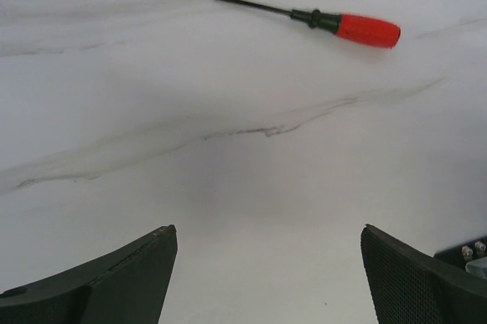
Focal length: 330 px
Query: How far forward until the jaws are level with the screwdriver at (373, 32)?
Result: 20.8cm
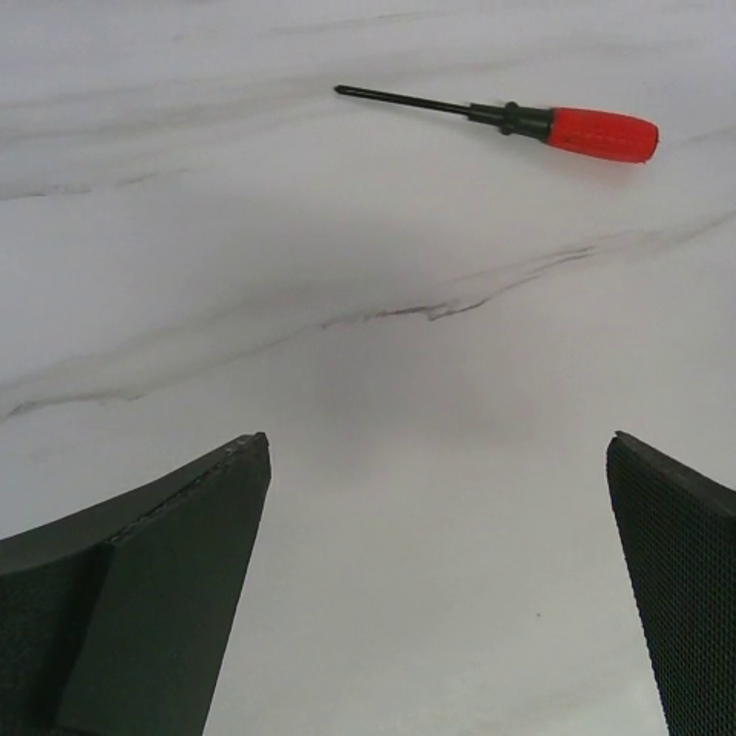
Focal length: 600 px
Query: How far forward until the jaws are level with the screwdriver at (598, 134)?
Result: 20.5cm
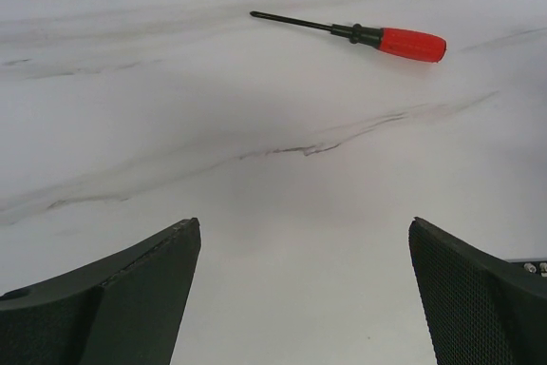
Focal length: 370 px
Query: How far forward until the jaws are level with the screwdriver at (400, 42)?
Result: 20.4cm
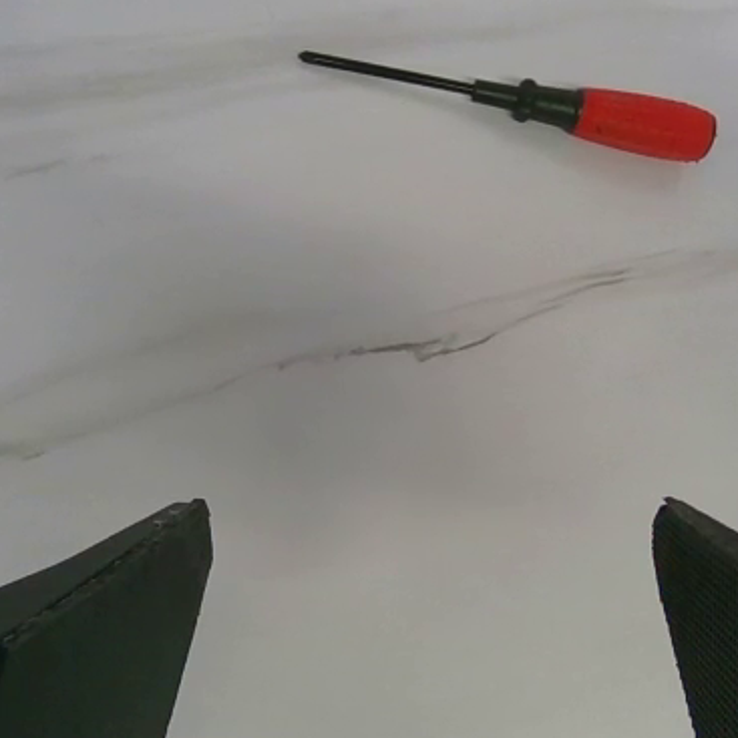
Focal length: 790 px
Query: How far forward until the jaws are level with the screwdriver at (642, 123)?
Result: 20.5cm
